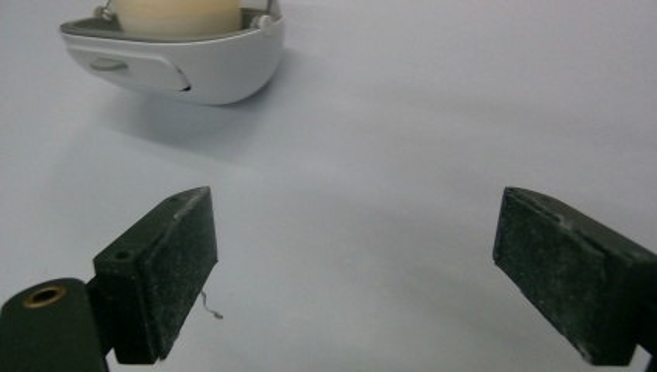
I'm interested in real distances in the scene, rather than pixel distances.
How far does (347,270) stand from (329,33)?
159 millimetres

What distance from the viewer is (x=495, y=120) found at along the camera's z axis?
0.165 m

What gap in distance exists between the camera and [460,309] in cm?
13.2

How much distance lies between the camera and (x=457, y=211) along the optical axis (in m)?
0.149

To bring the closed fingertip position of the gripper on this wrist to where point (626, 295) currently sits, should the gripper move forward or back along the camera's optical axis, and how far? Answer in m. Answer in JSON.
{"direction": "back", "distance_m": 0.053}

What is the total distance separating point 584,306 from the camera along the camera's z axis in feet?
0.214

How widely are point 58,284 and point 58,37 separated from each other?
371mm

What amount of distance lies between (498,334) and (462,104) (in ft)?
0.357

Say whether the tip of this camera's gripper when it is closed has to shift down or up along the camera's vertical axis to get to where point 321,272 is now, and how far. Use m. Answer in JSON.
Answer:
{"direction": "down", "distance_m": 0.032}

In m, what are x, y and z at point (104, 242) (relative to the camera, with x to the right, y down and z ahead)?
(-0.128, 0.033, 0.191)

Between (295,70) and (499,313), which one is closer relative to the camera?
(499,313)

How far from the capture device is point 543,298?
7.6cm

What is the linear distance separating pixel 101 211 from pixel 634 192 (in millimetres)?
270

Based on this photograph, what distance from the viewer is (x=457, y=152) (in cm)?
16.2

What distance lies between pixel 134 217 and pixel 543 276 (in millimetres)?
200

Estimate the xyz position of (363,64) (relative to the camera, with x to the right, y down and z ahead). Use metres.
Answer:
(0.021, -0.074, 0.204)

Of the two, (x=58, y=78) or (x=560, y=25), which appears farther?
(x=58, y=78)

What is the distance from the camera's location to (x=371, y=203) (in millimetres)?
161

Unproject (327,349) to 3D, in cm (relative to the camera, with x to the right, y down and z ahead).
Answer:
(0.0, 6.7, 13.6)

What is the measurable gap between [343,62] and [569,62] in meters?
0.120

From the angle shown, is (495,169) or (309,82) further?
(309,82)

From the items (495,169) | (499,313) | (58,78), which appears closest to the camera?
(499,313)

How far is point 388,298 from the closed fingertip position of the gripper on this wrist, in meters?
0.051

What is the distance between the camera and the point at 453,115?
17.2 cm

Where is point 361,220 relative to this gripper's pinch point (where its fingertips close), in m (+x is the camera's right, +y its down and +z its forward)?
(0.007, 0.010, 0.046)

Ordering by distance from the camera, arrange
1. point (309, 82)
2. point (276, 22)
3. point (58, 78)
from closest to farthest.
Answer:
point (276, 22)
point (309, 82)
point (58, 78)

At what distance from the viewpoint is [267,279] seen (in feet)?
0.513
